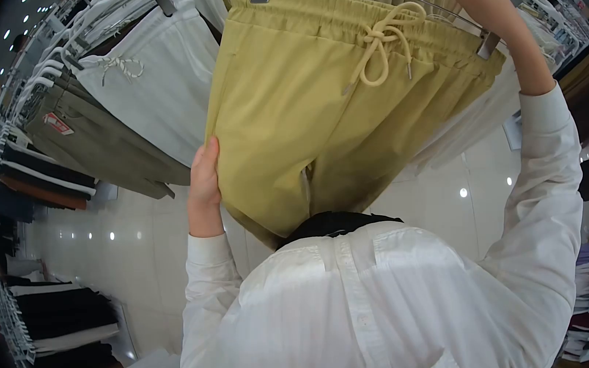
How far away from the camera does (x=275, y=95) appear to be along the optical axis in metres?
0.229

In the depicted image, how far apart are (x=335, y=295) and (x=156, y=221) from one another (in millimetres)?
1753

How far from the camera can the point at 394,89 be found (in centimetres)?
25.1

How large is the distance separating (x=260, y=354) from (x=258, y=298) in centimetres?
6.7

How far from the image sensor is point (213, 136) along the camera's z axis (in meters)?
0.262

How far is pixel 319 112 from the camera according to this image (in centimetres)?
25.6

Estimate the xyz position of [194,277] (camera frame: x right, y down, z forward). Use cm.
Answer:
(-16.8, 15.5, 32.6)

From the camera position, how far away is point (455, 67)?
19.3 cm

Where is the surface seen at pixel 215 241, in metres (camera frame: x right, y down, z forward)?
(-0.129, 0.093, 0.341)

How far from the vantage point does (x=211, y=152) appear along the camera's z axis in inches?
10.39

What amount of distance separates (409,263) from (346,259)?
0.247ft

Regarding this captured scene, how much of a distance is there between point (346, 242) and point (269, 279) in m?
0.106

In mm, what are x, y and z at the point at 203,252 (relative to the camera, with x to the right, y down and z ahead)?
(-147, 110, 329)

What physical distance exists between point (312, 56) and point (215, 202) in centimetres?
24.9

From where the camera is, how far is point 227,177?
0.288 metres

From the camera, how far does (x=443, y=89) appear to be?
0.750 feet

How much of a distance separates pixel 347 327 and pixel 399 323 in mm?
46

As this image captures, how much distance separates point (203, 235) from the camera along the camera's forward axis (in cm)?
32.9

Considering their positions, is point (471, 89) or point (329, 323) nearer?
point (329, 323)
